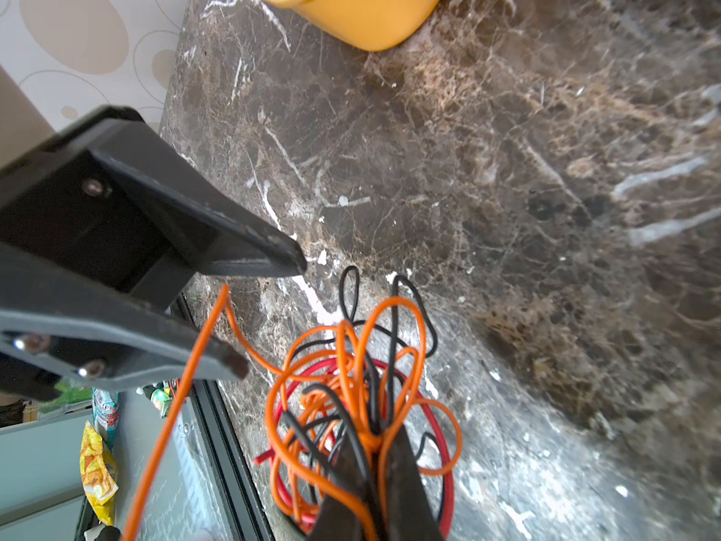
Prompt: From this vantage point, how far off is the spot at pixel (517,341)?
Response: 0.124 meters.

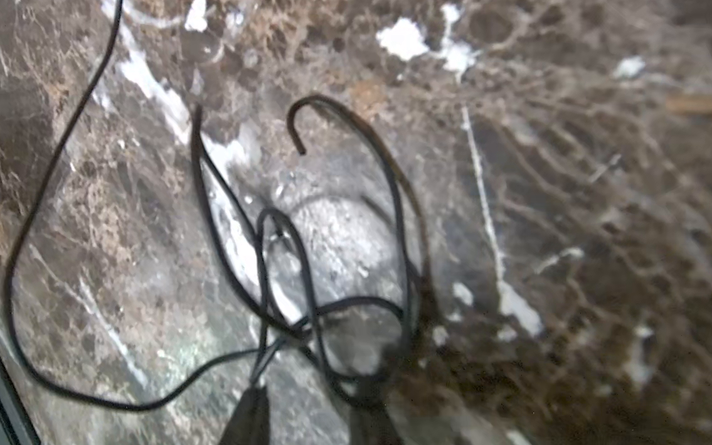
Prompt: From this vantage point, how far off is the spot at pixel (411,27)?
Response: 0.088 meters.

